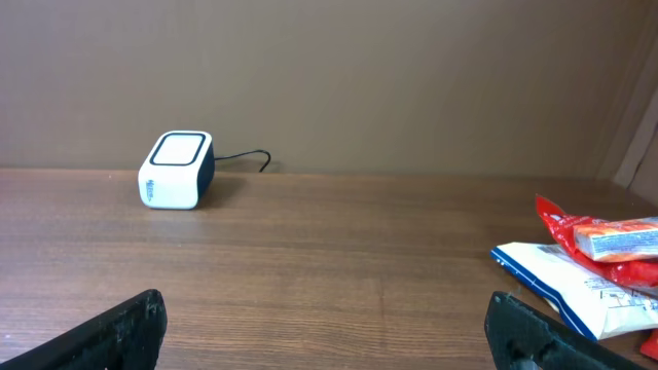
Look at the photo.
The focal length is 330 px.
How far apart are the fingertips and the packets at column 597, row 269?
(a) 62.5cm
(b) 34.5cm
b
